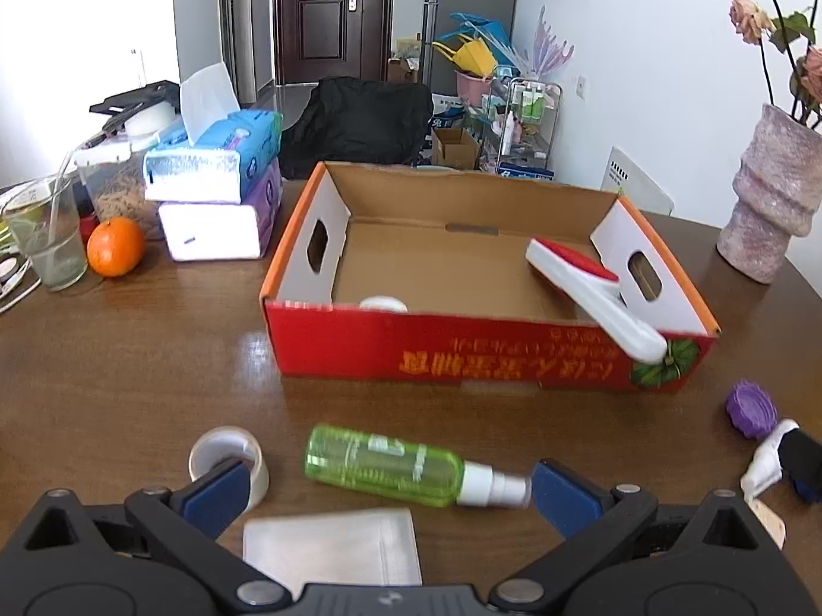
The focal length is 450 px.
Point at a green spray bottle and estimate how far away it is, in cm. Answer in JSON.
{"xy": [389, 466], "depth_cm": 23.5}
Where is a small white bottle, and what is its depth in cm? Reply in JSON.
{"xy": [766, 457], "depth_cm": 24.3}
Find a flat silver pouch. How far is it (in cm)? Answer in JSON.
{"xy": [335, 546], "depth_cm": 19.1}
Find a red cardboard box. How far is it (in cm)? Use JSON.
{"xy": [484, 362], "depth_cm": 29.2}
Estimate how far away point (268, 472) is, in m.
0.259
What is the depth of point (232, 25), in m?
2.669
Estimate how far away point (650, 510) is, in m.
0.082
